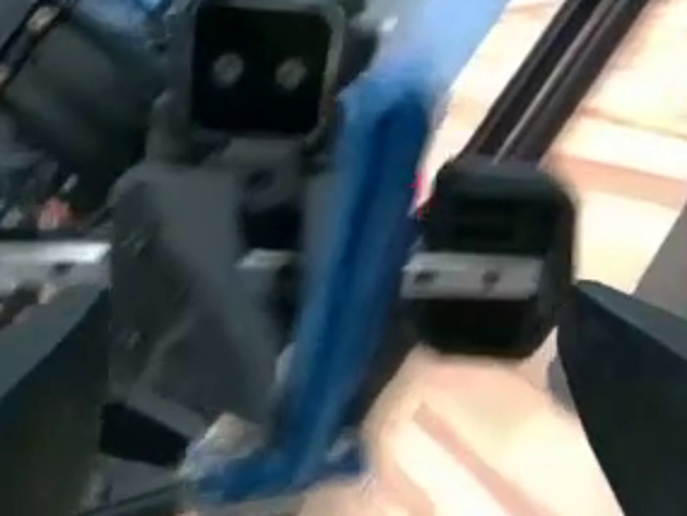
**Question:** Figure out the depth difference between the point at x=10, y=133 and the closer point at x=189, y=112
**Answer:** about 4.7cm

**Question:** Figure out the depth difference between the point at x=107, y=121 and the closer point at x=54, y=259
**Answer:** about 6.8cm

**Question:** Figure out the depth difference between the point at x=570, y=138 and the closer point at x=133, y=97
**Answer:** about 35.9cm

**Question:** What's the range from the camera to the point at x=589, y=198?
**Answer:** about 57.9cm

**Question:** If I drew a straight line from the point at x=10, y=133 to the point at x=589, y=198, how long would it be?
**Answer:** about 42.8cm

